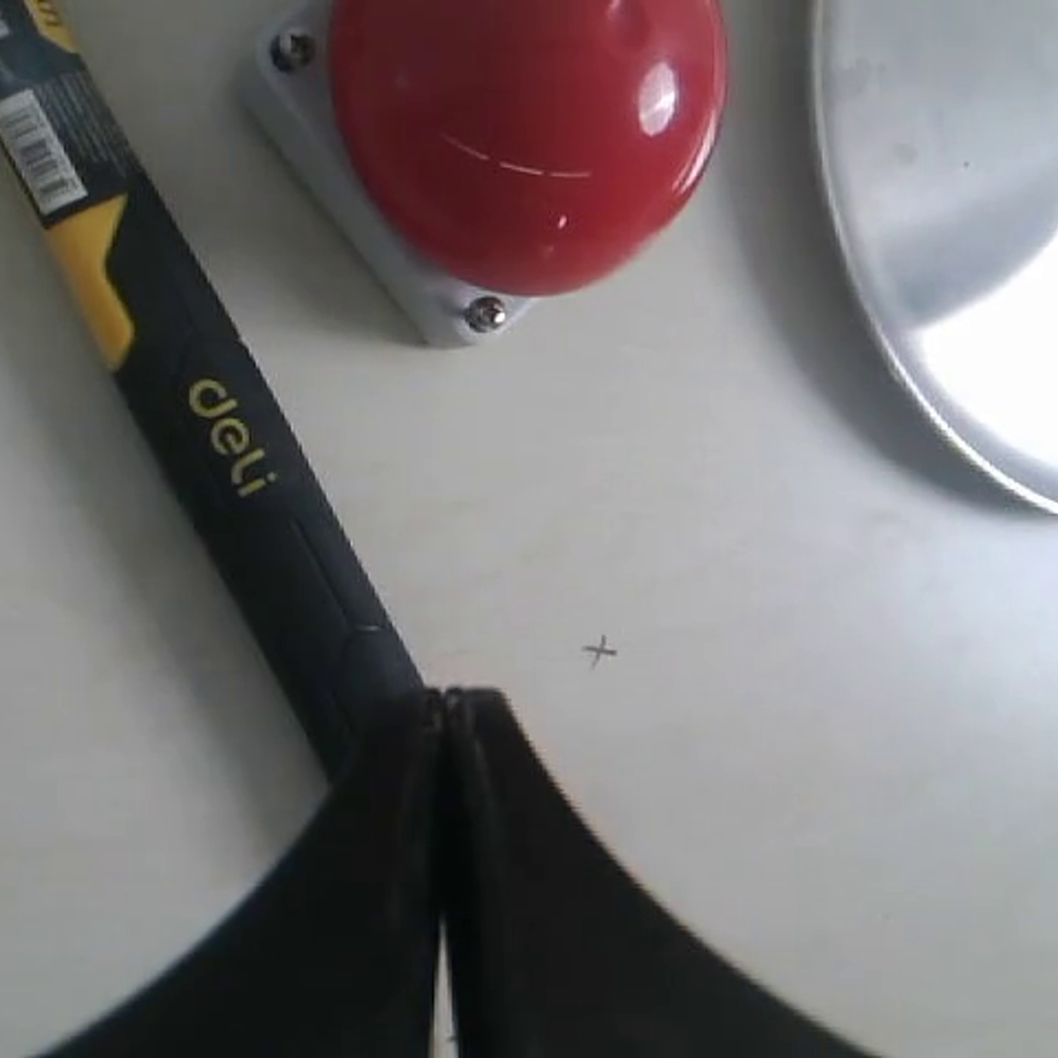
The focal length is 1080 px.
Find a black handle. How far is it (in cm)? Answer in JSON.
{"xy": [210, 430], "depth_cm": 23.3}
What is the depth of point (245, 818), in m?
0.26
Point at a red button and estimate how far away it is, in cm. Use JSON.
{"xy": [527, 133], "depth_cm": 21.2}
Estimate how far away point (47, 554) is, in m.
0.25
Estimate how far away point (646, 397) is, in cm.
29.6
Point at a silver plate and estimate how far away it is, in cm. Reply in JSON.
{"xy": [1015, 245], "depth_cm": 33.5}
